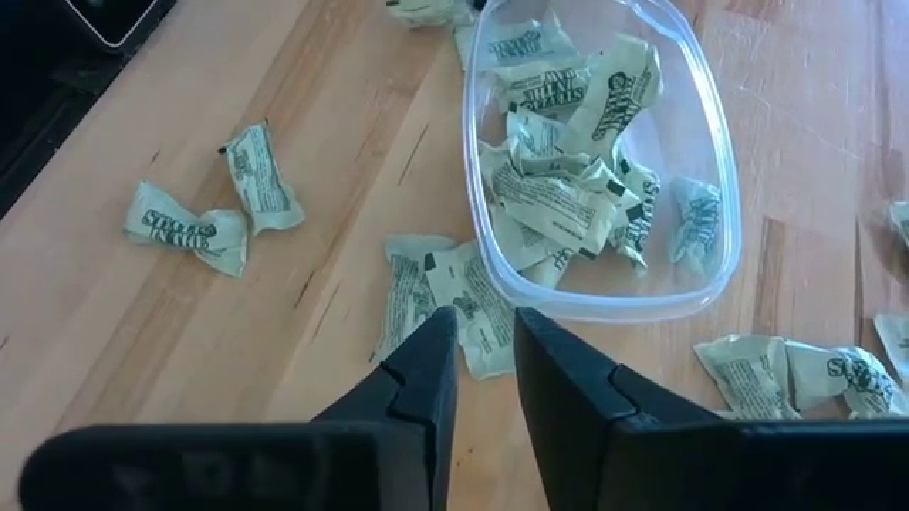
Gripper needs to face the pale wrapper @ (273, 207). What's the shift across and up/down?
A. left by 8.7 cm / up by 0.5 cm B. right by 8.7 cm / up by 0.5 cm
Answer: A
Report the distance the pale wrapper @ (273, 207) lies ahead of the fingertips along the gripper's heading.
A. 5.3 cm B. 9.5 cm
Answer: B
